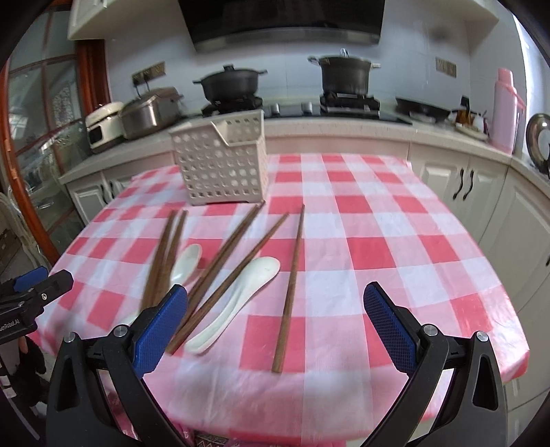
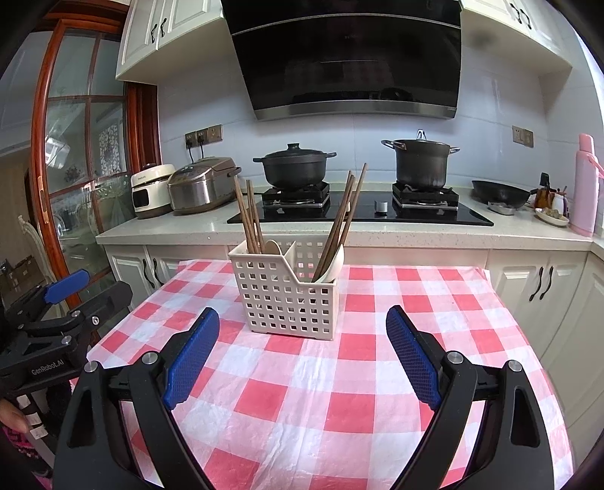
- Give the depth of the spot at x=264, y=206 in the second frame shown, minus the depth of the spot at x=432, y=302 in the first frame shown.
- 616 millimetres
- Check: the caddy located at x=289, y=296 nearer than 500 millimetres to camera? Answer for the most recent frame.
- yes
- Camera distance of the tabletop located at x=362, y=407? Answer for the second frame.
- about 226 millimetres
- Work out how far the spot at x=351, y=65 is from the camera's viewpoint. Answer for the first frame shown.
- about 556 millimetres
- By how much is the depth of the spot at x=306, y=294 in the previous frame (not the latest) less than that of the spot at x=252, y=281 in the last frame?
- 116 millimetres
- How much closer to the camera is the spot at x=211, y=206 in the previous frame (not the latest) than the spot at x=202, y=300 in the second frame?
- 101 millimetres
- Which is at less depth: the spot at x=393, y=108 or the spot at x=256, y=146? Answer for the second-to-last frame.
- the spot at x=256, y=146
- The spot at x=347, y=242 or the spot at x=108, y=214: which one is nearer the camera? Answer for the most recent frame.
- the spot at x=347, y=242
